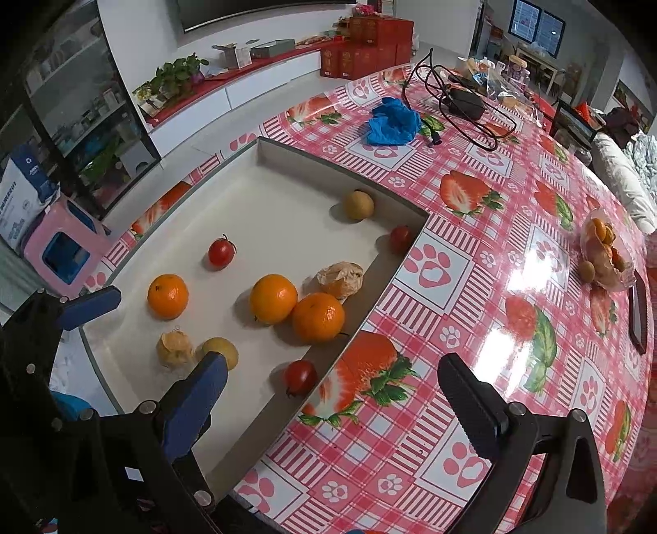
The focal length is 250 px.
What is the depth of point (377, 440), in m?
0.154
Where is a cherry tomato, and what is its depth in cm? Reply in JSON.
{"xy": [300, 376], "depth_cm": 15.7}
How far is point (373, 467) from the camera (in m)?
0.144
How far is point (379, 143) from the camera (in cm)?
29.2
